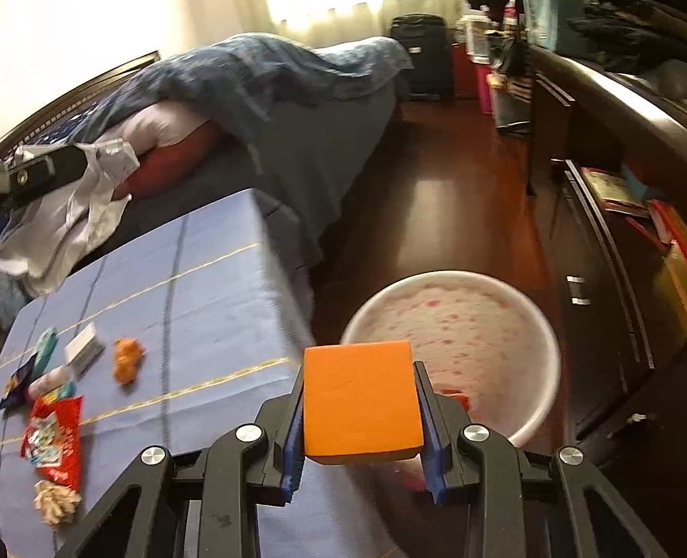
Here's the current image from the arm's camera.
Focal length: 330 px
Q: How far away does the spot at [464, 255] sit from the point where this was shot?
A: 99.7 centimetres
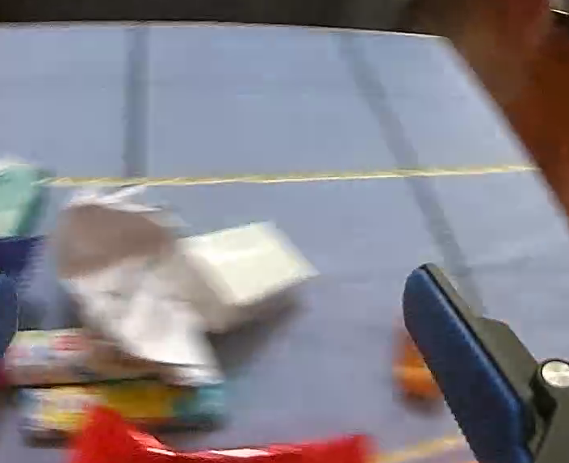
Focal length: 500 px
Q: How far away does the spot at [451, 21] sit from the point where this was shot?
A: 149.8 centimetres
